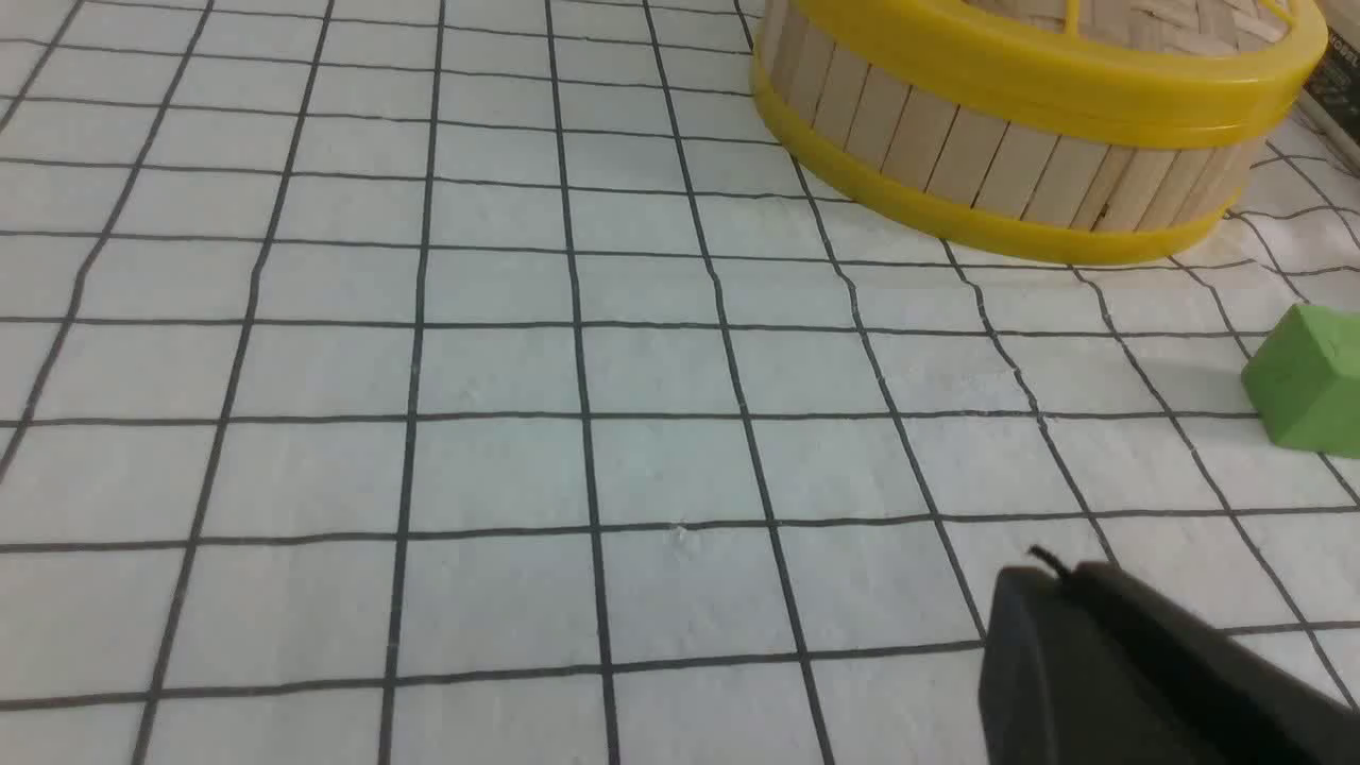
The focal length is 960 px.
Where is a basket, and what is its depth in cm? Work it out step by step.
Location: (999, 159)
Edge pixels: (771, 132), (1271, 132)
Size in the image = 1271 - 771 = 500 px
Actual size ~ 18.9 cm
Depth = focal length * actual size / size in the image = 960 * 18.9 / 500 = 36.3 cm
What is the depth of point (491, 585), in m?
0.235
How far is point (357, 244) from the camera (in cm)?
31.9
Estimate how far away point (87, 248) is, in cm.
29.8
